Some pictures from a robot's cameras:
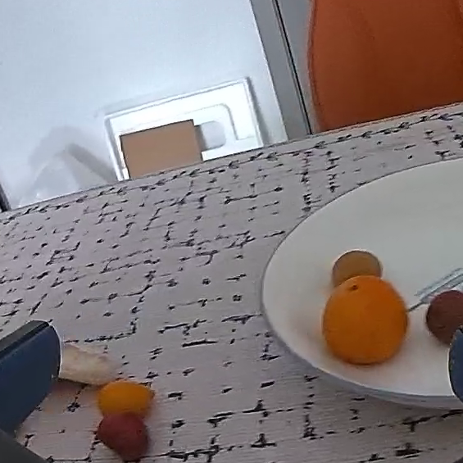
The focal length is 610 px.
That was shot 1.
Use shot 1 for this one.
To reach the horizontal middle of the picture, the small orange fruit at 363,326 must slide left.
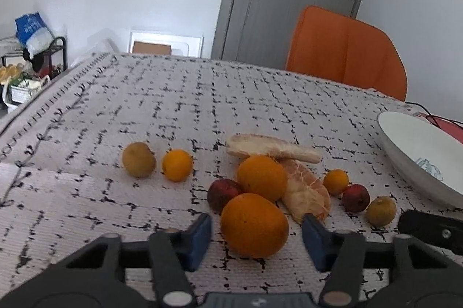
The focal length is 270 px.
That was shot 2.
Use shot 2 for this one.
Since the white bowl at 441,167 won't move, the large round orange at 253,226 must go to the right in the image to meet it.
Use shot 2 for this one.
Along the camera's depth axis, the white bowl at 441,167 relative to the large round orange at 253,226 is farther.
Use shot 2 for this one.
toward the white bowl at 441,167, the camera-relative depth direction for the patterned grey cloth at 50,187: farther
